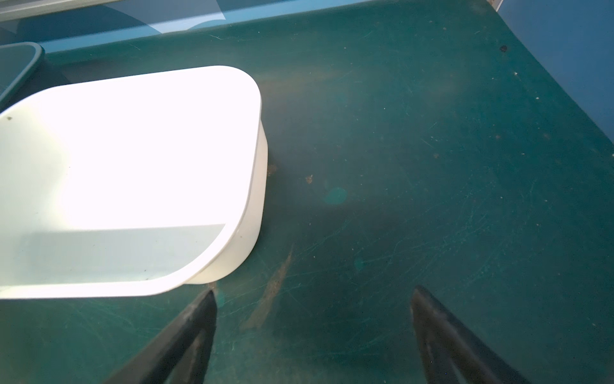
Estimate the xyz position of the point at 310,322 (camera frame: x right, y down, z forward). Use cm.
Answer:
(0.1, 9.2, 14.5)

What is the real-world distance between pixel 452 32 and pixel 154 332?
0.42 meters

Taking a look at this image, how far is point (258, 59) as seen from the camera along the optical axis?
0.29m

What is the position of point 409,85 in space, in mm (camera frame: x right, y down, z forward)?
(111, -94, 236)

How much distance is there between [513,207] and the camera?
16.5cm

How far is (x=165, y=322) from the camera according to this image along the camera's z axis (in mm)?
155

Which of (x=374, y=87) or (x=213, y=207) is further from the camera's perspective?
(x=374, y=87)

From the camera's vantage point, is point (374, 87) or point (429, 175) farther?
point (374, 87)

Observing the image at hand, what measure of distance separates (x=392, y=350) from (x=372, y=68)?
254 mm

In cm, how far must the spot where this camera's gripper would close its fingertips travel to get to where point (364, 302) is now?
7.2

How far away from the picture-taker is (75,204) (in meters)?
0.21

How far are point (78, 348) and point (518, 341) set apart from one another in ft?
0.96

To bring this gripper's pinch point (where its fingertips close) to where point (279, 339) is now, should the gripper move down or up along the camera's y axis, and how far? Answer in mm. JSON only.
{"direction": "down", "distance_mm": 50}

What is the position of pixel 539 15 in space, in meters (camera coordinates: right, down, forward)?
(0.280, -0.183, 0.259)

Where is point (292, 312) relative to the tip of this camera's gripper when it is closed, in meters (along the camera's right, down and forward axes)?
(-0.010, 0.037, 0.054)

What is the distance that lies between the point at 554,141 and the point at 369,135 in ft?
0.51

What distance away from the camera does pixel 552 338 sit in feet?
0.42

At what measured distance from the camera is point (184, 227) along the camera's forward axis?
0.613 ft

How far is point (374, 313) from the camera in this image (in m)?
0.14

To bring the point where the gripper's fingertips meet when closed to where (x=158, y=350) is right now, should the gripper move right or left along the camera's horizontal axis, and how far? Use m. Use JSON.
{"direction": "left", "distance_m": 0.043}

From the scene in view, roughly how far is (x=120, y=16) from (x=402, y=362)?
1.788 feet

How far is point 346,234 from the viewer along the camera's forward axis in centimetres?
16.8

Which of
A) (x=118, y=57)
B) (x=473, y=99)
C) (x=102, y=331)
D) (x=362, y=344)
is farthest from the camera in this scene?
(x=118, y=57)

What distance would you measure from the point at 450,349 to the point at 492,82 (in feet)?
0.86

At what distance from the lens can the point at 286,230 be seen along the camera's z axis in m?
0.17

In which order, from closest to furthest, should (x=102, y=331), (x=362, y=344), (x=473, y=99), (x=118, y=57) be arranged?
(x=362, y=344)
(x=102, y=331)
(x=473, y=99)
(x=118, y=57)

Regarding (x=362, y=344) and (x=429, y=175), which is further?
(x=429, y=175)
